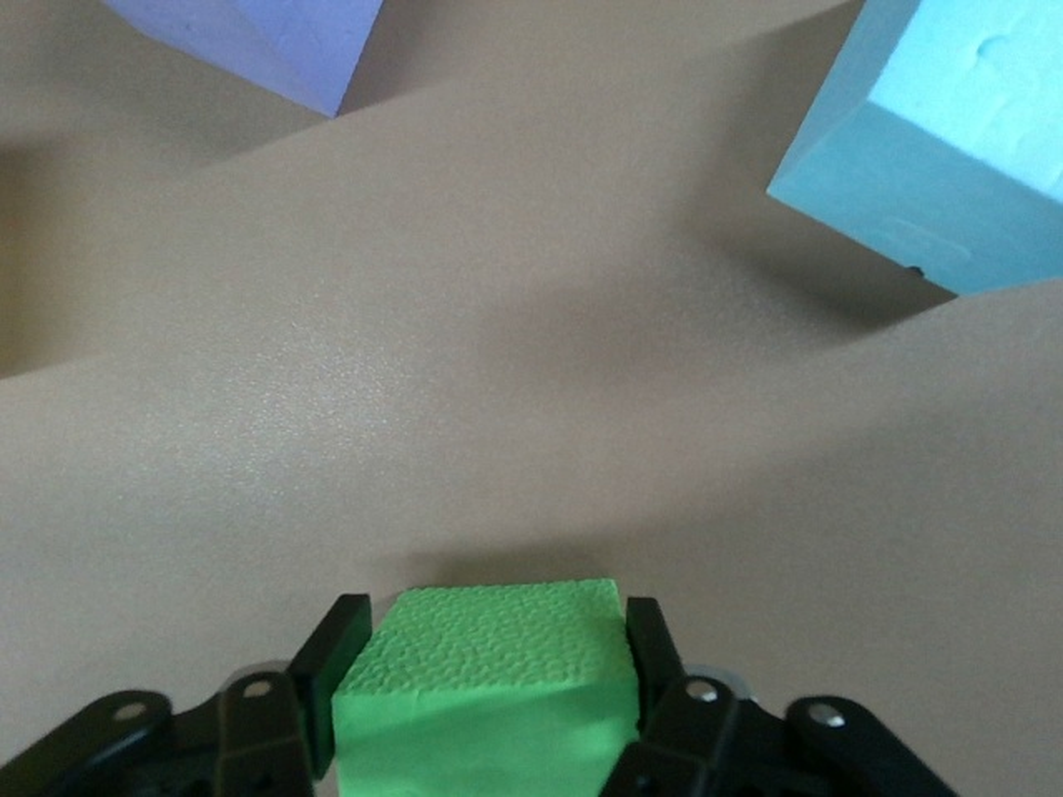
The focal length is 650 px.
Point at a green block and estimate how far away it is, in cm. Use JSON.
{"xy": [485, 689], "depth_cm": 12.4}
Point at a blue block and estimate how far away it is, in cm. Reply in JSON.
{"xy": [924, 153], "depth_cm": 12.2}
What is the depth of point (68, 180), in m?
0.181
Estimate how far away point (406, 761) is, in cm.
12.5
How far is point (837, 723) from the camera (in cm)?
10.2
